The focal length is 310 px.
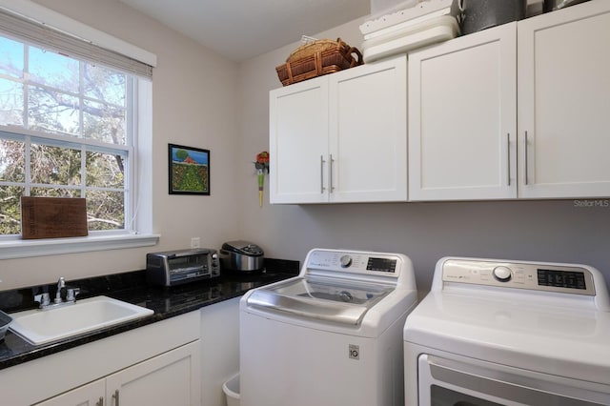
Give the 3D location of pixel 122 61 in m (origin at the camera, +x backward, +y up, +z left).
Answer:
(-1.89, 0.86, 1.10)

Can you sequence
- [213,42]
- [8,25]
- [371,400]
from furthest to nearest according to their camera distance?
[213,42] > [8,25] > [371,400]

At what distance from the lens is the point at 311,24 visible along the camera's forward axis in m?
2.15

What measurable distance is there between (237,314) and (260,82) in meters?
1.81

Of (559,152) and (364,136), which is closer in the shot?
(559,152)

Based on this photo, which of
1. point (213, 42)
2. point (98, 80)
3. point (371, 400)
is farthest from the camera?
point (213, 42)

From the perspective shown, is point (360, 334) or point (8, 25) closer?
point (360, 334)

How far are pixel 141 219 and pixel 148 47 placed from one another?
1.13 m

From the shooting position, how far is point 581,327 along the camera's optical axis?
1023 millimetres

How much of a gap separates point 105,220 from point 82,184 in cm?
25

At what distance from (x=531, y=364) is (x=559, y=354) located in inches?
3.1

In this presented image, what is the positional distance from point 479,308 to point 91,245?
196 cm

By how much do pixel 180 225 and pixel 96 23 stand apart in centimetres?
131

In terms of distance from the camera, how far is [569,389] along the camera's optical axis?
0.87m

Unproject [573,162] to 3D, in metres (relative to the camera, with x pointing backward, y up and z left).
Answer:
(-1.21, 0.16, -1.04)

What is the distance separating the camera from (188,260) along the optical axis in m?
2.00

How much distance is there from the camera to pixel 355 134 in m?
1.71

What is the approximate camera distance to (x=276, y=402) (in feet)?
4.54

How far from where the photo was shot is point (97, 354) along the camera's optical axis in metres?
1.22

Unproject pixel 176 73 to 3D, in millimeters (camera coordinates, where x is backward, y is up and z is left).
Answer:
(-2219, 916, 909)

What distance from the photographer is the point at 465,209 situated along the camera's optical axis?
172 centimetres

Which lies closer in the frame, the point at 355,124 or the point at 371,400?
the point at 371,400

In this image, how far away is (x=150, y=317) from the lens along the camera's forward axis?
138 centimetres
